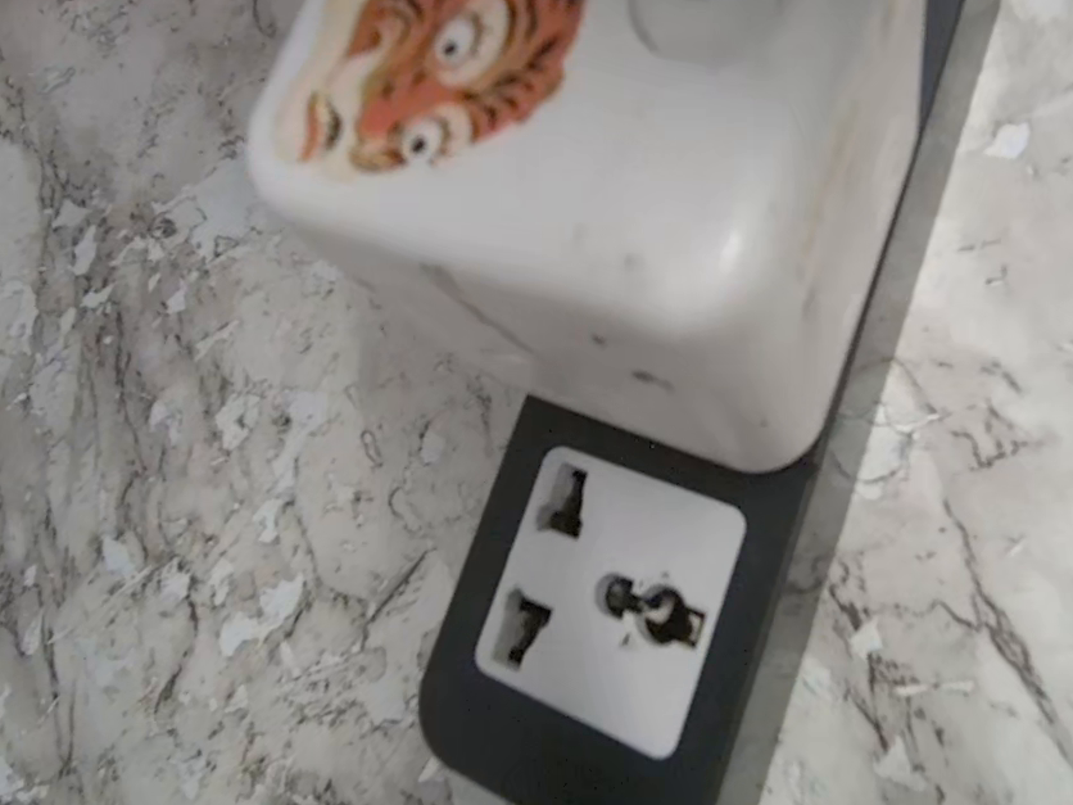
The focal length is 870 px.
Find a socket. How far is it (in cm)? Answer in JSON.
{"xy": [619, 565], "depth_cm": 12.8}
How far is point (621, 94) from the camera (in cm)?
7.6
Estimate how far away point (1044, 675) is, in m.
0.13
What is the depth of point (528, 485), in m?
0.14
